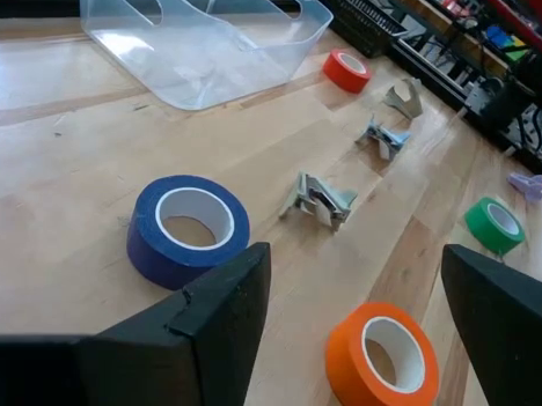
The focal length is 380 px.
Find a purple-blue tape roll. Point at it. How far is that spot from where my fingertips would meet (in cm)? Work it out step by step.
Where the fingertips would meet: pixel (358, 266), depth ≈ 11.0 cm
Purple-blue tape roll: pixel (170, 261), depth ≈ 18.4 cm
Ahead = object depth - fingertip depth = 18.4 - 11.0 = 7.4 cm
Right of the fingertips ≈ -8.5 cm
Down from the fingertips ≈ 1.1 cm
Straight-line distance = sqrt(ahead^2 + right^2 + down^2) = sqrt(7.4^2 + (-8.5)^2 + 1.1^2) = 11.3 cm
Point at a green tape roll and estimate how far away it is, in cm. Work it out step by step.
Pixel: (495, 226)
Opposite edges: (473, 205), (514, 246)
Apparent span = sqrt((514 - 473)^2 + (246 - 205)^2) = 58 px
Real span ≈ 6.0 cm
Depth = focal length * real span / apparent span = 380 * 6.0 / 58 = 39.3 cm
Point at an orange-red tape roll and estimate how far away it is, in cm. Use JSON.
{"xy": [379, 323], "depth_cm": 22.7}
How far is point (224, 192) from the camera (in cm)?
23.0
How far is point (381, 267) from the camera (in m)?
0.295
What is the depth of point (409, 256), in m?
0.322
